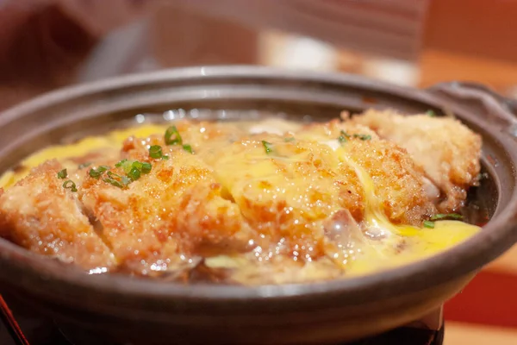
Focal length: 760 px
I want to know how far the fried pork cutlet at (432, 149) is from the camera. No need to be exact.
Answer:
The depth is 10 inches.
